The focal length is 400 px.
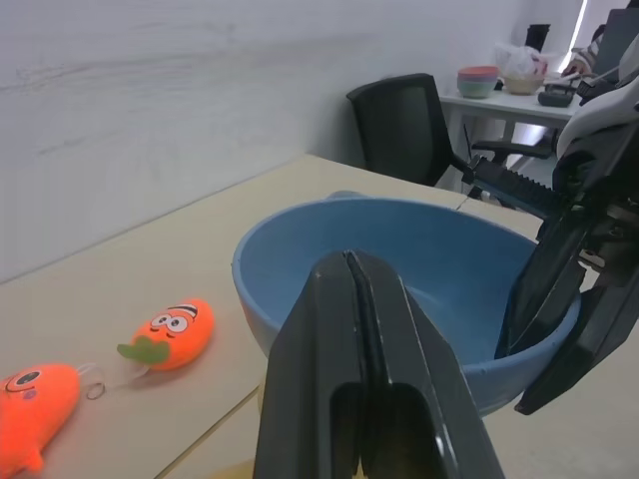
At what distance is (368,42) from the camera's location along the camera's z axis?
91.9cm

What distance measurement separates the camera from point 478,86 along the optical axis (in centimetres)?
103.2

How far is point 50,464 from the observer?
294mm

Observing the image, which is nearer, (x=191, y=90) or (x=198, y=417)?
(x=198, y=417)

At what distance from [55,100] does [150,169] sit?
0.532ft

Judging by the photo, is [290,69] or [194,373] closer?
[194,373]

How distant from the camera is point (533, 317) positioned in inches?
5.32

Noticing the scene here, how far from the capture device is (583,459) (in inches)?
11.49

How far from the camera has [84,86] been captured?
0.534 meters

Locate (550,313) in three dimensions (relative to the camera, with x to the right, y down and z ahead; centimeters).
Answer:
(8.0, 2.5, 13.6)

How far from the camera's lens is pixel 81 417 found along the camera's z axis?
1.071ft

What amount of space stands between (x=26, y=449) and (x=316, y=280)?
0.322 meters

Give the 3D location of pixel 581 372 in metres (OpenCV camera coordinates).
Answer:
(0.088, 0.044, 0.130)

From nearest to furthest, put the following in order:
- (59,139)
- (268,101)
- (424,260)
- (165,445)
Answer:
(424,260)
(165,445)
(59,139)
(268,101)

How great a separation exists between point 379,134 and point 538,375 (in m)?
0.895

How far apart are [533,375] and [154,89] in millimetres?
645

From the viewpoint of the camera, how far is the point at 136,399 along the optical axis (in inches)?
13.56

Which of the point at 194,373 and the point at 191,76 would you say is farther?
the point at 191,76

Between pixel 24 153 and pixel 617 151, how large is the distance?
62.3cm

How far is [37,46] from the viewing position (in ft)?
1.578

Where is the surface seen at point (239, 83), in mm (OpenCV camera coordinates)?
(-147, -290, 718)

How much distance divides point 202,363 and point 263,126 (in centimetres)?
53.9

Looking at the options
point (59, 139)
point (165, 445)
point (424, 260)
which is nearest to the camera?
point (424, 260)
